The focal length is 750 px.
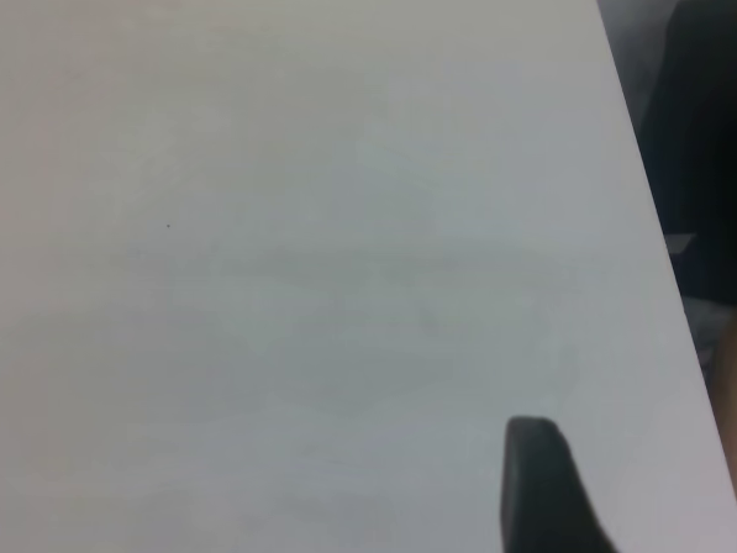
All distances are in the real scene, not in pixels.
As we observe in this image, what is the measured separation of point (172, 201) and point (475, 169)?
8.51 inches

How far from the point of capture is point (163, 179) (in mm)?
523

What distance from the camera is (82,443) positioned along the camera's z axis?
427 millimetres

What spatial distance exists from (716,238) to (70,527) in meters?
0.729

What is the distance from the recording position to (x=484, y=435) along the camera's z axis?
44.6 centimetres

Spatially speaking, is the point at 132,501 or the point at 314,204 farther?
the point at 314,204

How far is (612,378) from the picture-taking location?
470 millimetres

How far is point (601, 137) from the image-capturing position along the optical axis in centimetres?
57.1

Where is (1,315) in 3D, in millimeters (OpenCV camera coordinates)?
(-225, 24, 463)

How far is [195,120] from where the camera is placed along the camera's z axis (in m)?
0.552

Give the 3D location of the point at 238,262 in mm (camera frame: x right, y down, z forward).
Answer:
(-86, -9, 495)

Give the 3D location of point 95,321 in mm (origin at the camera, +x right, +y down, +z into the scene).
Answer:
(-169, 28, 465)

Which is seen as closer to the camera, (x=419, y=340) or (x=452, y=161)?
(x=419, y=340)

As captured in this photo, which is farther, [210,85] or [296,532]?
[210,85]

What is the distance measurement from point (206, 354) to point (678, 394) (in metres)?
0.291

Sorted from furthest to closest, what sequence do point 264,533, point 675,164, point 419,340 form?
point 675,164
point 419,340
point 264,533

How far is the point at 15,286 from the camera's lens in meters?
0.473

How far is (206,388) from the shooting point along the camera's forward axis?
449mm

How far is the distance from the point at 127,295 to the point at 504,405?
245 millimetres

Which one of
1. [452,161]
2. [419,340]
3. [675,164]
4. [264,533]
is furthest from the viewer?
[675,164]

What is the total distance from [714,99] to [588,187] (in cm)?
34.1

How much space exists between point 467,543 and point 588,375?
0.131 metres

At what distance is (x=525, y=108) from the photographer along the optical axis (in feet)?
1.906
